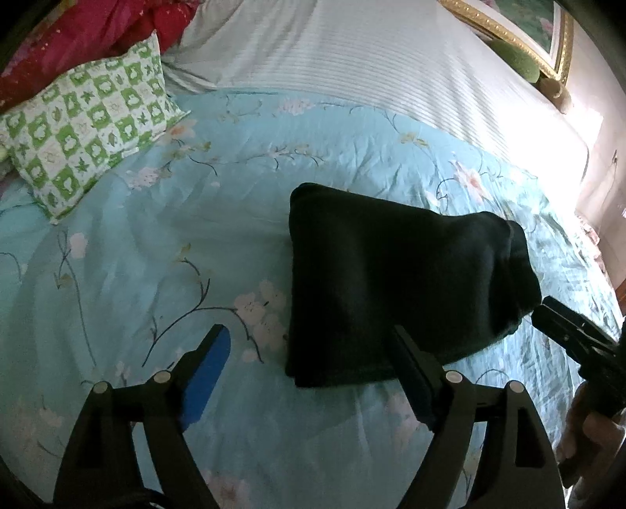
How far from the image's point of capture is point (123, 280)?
18.6 centimetres

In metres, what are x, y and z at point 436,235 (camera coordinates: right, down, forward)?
(0.107, -0.023, 0.180)

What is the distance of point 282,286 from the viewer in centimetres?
21.4

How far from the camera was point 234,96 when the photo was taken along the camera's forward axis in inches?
17.50

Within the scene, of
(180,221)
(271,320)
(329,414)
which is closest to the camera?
(329,414)

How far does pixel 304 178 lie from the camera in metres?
0.317

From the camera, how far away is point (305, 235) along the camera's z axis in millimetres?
187

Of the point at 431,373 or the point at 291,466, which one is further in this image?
the point at 291,466

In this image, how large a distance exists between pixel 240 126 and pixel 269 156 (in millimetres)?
122

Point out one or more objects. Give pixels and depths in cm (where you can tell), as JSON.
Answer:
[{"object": "white striped sheet", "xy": [372, 66], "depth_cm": 38.1}, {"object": "black pants", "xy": [391, 282], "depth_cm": 16.8}, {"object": "green-and-white checked pillow", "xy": [90, 125]}, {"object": "light blue floral quilt", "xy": [164, 243], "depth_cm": 22.3}]

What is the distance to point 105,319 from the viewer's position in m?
0.159

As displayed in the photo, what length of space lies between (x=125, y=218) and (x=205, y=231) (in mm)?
116

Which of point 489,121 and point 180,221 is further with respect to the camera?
point 489,121

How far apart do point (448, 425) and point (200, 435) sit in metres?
0.159

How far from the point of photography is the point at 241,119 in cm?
39.9

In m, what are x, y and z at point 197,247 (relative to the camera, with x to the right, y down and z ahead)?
(-0.112, -0.016, 0.227)

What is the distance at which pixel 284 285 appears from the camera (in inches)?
8.48

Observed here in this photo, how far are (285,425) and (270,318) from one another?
0.286ft
